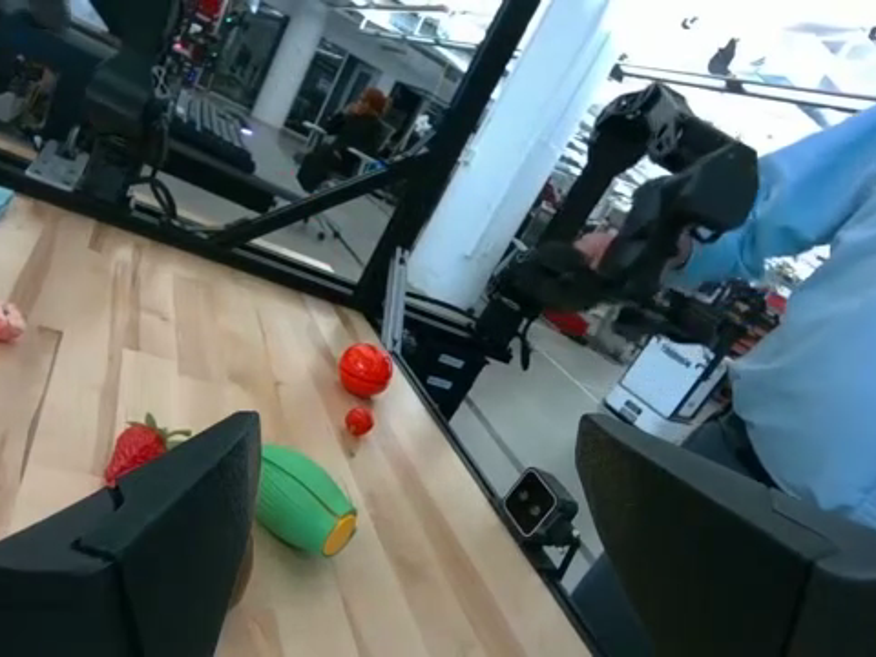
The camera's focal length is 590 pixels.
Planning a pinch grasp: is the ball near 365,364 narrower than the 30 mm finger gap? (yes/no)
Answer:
no
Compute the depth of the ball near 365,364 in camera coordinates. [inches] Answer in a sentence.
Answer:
Measured from the camera, the ball near 365,364 is 23.4 in away.
